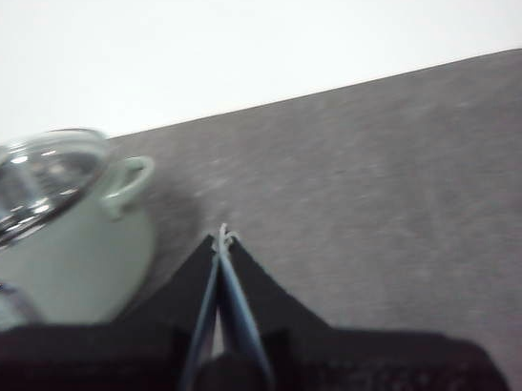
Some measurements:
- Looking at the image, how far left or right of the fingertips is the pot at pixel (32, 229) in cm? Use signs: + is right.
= -14.3
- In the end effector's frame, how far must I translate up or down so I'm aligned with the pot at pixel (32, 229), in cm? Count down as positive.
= 9.3
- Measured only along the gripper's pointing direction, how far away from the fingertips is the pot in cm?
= 16.8
